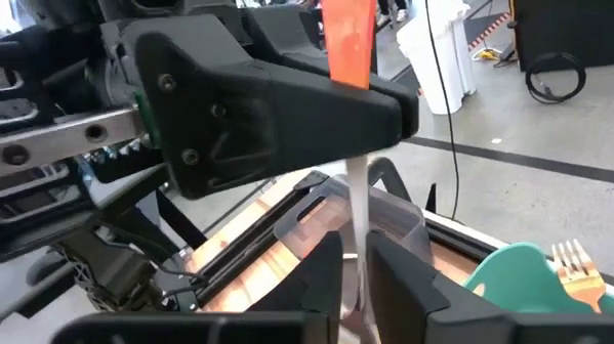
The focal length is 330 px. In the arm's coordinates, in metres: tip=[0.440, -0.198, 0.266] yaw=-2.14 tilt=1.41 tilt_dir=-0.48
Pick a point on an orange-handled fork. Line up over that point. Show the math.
Orange-handled fork: at (349, 41)
Where the gripper would land: (357, 241)
Error right in the image: about 0.024 m (measured parallel to the ground, though from here the point appears left of the landing spot)
Error up in the image: about 0.012 m
Image right, in the arm's axes = (cos(yaw), sin(yaw)) = (cos(-2.14), sin(-2.14)) = (-0.539, -0.842)
Image up, in the arm's axes = (-sin(yaw), cos(yaw)) = (0.842, -0.539)
Move = error right * image right + error up * image up = 0.024 * (-0.539, -0.842) + 0.012 * (0.842, -0.539) = (-0.003, -0.027) m
New position = tip + move = (0.440, -0.198) + (-0.003, -0.027) = (0.437, -0.225) m
Length of the move = sqrt((-0.003)^2 + (-0.027)^2) = 0.027 m
Lined up already (within 0.02 m)? 0.027 >= 0.02, so no
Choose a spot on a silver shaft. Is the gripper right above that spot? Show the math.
Silver shaft: at (359, 200)
Where the gripper would land: (357, 241)
Error right in the image: about 0.006 m
Error up in the image: about 0.003 m
Image right, in the arm's axes = (cos(yaw), sin(yaw)) = (cos(-2.14), sin(-2.14)) = (-0.539, -0.842)
Image up, in the arm's axes = (-sin(yaw), cos(yaw)) = (0.842, -0.539)
Move = error right * image right + error up * image up = 0.006 * (-0.539, -0.842) + 0.003 * (0.842, -0.539) = (-0.001, -0.007) m
New position = tip + move = (0.440, -0.198) + (-0.001, -0.007) = (0.439, -0.205) m
Length of the move = sqrt((-0.001)^2 + (-0.007)^2) = 0.007 m
Lined up (within 0.02 m)? 0.007 < 0.02, so yes
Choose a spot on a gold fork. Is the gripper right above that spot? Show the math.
Gold fork: at (574, 271)
Where the gripper would land: (357, 241)
Error right in the image: about 0.113 m
Error up in the image: about 0.113 m (measured parallel to the ground, though from here the point appears below the landing spot)
Image right, in the arm's axes = (cos(yaw), sin(yaw)) = (cos(-2.14), sin(-2.14)) = (-0.539, -0.842)
Image up, in the arm's axes = (-sin(yaw), cos(yaw)) = (0.842, -0.539)
Move = error right * image right + error up * image up = 0.113 * (-0.539, -0.842) + 0.113 * (0.842, -0.539) = (0.034, -0.156) m
New position = tip + move = (0.440, -0.198) + (0.034, -0.156) = (0.474, -0.354) m
Length of the move = sqrt(0.034^2 + (-0.156)^2) = 0.160 m
Lined up (within 0.02 m)? 0.160 >= 0.02, so no
